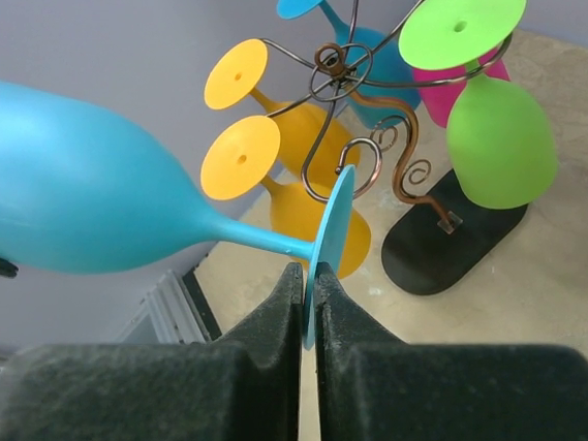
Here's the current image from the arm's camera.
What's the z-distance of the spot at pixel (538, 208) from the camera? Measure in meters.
0.491 m
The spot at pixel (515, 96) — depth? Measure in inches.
11.1 in
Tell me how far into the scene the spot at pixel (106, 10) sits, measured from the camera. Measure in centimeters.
57.0 cm
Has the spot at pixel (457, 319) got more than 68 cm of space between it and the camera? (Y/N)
N
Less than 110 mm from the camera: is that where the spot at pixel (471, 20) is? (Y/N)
N
